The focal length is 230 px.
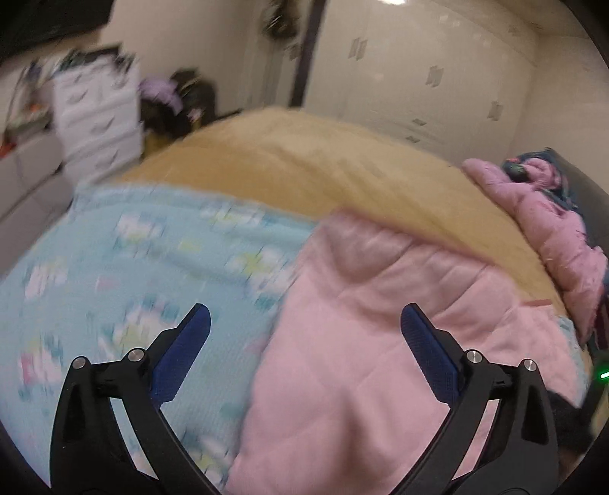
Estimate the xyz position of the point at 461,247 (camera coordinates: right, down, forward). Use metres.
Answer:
(0.401, 0.011, 0.500)

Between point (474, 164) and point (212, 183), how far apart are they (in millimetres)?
1524

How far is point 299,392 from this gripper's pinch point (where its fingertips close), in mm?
121

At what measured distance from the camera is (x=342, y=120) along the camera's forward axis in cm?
213.4

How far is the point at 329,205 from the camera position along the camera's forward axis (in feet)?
1.61

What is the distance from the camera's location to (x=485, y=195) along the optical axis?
1.05 meters

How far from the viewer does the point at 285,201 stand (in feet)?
1.54

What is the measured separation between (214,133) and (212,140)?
79 mm

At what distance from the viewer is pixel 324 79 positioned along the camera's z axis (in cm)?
189.5

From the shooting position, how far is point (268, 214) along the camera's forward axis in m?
0.42

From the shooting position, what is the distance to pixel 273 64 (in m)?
2.17

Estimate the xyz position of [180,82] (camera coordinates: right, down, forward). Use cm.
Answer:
(-96.8, -126.1, 133.2)

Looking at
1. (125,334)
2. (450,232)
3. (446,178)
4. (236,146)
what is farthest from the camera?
(446,178)

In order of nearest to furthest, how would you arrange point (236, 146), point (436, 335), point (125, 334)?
point (436, 335) < point (125, 334) < point (236, 146)

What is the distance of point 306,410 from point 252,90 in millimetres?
3277

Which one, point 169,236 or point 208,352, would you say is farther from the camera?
point 169,236

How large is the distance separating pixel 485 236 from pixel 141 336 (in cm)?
90.2

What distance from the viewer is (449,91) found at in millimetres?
1641

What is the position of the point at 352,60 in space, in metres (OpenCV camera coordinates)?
(0.468, -1.752, 1.713)

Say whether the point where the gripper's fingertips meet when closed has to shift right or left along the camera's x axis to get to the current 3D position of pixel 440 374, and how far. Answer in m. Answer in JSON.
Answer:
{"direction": "right", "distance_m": 0.052}

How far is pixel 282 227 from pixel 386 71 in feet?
7.37

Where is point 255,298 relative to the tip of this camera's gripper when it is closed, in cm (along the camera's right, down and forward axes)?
(-6.1, 3.6, 15.8)

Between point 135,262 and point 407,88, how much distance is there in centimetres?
247.9

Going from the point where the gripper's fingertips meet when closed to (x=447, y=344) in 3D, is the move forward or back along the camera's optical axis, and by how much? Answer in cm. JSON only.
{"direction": "back", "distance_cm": 5.8}

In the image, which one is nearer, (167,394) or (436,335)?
(167,394)

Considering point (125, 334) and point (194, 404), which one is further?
point (125, 334)

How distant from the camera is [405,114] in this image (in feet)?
6.36
